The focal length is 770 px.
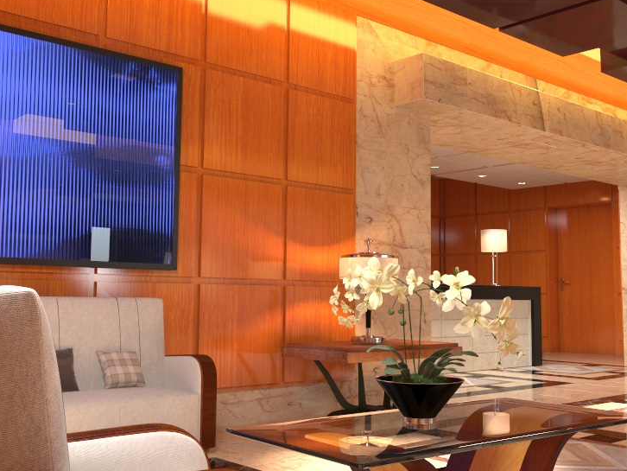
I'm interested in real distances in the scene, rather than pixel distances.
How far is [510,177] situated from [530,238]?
2.44 m

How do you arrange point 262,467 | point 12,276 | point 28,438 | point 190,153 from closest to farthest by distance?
point 28,438
point 262,467
point 12,276
point 190,153

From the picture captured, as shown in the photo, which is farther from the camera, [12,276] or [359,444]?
[12,276]

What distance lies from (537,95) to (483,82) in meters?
0.96

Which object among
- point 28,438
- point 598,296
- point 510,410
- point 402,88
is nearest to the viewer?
point 28,438

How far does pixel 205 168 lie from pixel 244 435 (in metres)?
3.30

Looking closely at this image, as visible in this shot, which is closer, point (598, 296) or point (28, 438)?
point (28, 438)

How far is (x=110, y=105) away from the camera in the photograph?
16.7 feet

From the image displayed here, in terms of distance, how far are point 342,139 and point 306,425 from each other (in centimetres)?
410

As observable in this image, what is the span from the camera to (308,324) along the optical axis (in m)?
6.21

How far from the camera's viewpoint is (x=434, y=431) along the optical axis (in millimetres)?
2666

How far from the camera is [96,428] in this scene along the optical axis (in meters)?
4.17

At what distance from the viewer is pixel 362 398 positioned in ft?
18.5

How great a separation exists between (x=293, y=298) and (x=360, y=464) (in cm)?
399

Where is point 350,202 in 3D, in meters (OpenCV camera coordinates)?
(0.32, -0.28, 6.59)

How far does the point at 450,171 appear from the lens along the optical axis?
39.1 ft

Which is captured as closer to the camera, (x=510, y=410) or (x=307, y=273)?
(x=510, y=410)

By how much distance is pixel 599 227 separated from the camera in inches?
545

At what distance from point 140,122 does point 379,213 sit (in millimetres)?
2502

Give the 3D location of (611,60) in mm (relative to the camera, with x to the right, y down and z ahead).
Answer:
(3020, -1780, 7726)

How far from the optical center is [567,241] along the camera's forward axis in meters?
14.3

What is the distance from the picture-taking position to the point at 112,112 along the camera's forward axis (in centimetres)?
510

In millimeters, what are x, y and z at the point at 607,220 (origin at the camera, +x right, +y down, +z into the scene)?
(5284, -265, 13735)
